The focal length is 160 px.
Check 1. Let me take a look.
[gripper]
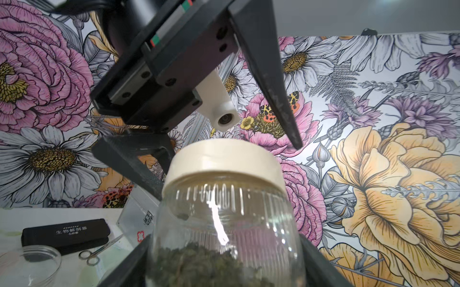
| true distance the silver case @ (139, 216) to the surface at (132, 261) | 0.549 metres |
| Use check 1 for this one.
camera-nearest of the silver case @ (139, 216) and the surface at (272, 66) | the surface at (272, 66) |
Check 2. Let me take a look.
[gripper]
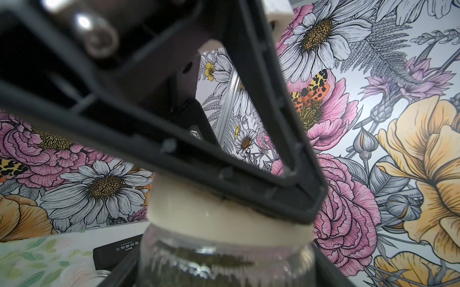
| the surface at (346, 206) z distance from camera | 0.424 metres |
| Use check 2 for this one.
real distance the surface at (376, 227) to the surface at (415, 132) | 0.215 metres |
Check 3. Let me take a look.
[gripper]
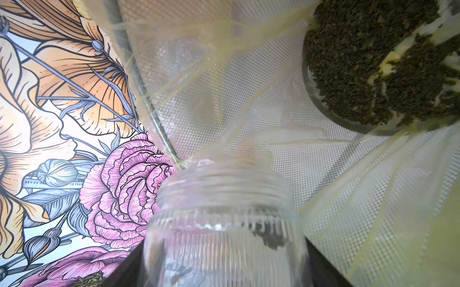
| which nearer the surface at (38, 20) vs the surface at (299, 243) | the surface at (299, 243) |
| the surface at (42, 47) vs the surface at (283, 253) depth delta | 0.158 metres |
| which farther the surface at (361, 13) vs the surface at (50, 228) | the surface at (50, 228) |
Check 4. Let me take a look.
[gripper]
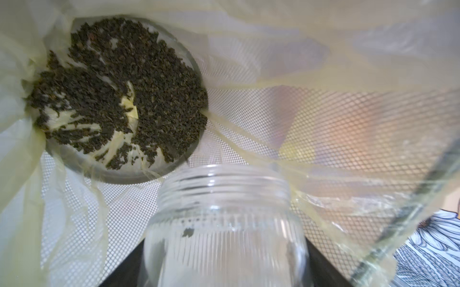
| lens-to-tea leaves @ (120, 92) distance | 0.214 metres |
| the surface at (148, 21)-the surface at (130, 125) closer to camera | the surface at (148, 21) |
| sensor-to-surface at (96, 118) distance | 0.212 metres |
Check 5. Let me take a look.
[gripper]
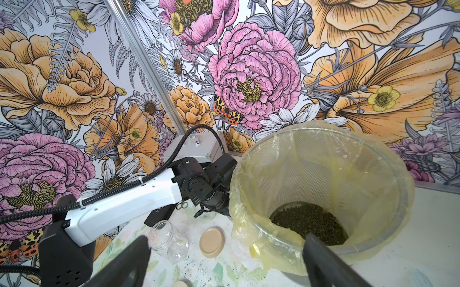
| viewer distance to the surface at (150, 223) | 0.641 metres |
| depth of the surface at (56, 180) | 0.549 metres |
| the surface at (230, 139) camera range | 0.827 metres |
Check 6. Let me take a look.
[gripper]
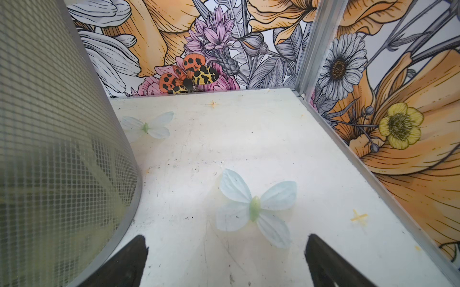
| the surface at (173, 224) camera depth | 0.192 metres |
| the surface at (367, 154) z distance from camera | 0.297 metres |
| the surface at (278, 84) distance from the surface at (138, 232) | 0.453 metres |
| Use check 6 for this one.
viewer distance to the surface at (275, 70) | 0.428 metres |
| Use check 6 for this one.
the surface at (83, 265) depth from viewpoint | 0.151 metres |
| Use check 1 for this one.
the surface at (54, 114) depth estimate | 0.469 metres |
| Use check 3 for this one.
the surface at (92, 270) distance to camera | 0.390 metres |
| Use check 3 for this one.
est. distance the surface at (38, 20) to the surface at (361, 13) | 0.419 metres |
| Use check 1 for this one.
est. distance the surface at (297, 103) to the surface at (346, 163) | 0.244 metres |
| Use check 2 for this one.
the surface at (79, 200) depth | 0.560 metres |
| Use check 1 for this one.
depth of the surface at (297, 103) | 0.585 metres |
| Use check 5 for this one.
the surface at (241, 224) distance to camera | 0.271 metres |
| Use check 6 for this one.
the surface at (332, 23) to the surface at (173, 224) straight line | 0.468 metres |
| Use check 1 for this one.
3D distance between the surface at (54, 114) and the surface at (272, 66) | 0.650 metres |
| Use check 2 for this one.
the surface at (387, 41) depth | 0.398 metres |
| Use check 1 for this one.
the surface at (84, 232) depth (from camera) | 0.452 metres |
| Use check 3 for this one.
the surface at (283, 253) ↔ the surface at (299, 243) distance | 0.010 metres |
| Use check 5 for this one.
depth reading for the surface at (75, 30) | 0.548 metres |
